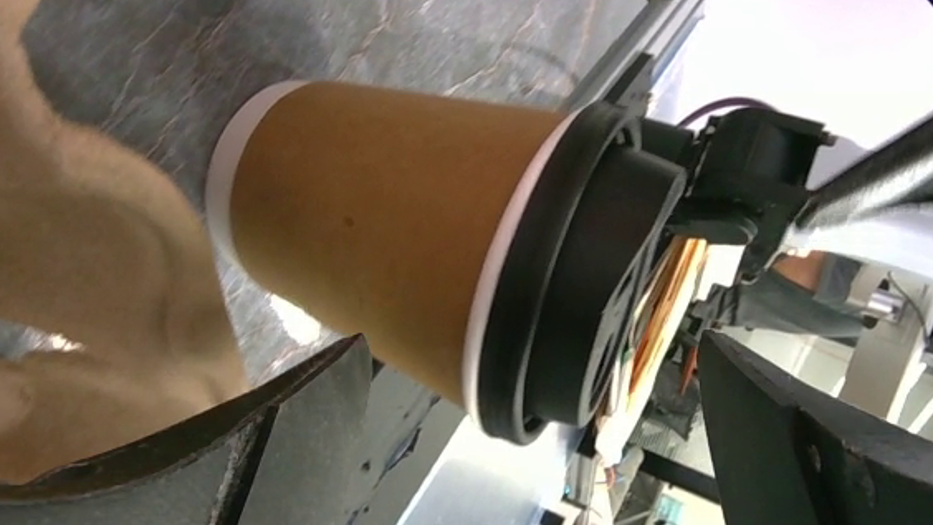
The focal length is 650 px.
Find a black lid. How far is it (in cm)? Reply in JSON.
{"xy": [571, 282], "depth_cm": 13.1}
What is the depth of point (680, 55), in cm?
65.7
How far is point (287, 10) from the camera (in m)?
0.18
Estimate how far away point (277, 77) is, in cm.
18.1
